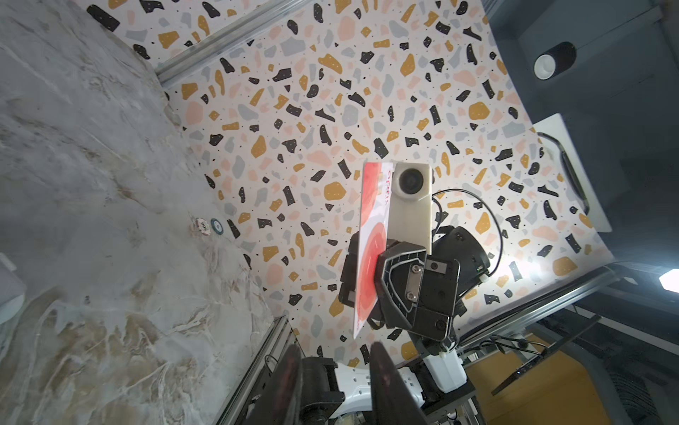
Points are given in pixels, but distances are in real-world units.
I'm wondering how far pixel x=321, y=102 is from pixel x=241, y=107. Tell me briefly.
Straight line: 236 millimetres.
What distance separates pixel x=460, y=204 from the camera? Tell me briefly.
721 millimetres, roughly.
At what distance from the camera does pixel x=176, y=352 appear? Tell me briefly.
Roughly 317 millimetres.
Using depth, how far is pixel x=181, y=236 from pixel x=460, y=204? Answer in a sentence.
I get 722 millimetres.
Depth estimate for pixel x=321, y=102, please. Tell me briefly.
Roughly 706 millimetres from the viewpoint.
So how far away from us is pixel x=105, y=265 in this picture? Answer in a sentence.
The depth is 280 millimetres.
